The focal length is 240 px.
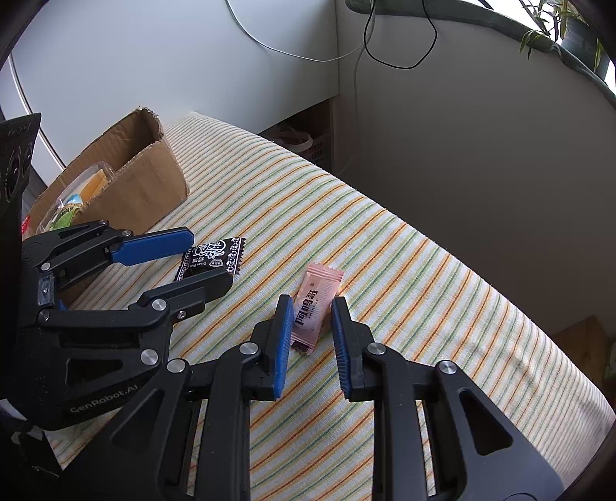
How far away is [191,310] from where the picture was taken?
0.10 metres

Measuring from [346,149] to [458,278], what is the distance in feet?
2.03

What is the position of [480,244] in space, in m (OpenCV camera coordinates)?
(0.429, 0.002, 0.484)

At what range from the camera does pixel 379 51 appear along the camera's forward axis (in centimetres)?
36.5

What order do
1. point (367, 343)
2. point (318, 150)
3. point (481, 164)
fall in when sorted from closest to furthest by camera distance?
1. point (367, 343)
2. point (481, 164)
3. point (318, 150)

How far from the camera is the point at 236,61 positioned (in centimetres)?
31.6

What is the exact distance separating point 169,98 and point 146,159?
25.5 cm

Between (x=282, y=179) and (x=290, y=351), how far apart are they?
0.417 ft

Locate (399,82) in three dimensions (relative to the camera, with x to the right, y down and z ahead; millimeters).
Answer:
(190, -339, 391)

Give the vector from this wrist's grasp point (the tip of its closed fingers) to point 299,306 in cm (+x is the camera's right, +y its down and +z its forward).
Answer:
(-0.7, -0.3, -0.6)

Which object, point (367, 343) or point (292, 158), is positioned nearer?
point (367, 343)

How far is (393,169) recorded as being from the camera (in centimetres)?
57.6

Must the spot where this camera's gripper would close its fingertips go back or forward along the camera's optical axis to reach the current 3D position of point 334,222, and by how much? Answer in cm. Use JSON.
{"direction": "forward", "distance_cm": 2.7}

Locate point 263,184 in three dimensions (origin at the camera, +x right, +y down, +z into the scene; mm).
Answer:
(-37, -47, 180)

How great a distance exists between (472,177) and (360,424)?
0.51 m

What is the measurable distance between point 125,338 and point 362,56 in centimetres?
59.8

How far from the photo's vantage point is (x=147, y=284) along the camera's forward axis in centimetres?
14.2

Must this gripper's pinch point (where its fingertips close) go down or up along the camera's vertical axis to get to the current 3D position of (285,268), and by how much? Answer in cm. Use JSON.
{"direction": "up", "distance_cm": 2.1}

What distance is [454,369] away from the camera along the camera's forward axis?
2.43 inches

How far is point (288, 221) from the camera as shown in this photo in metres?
0.16

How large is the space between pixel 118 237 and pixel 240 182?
0.350 ft

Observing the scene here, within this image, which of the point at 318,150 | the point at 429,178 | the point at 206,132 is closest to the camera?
the point at 206,132

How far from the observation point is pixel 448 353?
0.10 meters

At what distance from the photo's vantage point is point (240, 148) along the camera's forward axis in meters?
0.21

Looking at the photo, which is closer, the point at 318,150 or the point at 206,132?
the point at 206,132

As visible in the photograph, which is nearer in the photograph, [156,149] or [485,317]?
[485,317]

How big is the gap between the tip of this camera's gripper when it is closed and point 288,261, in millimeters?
33
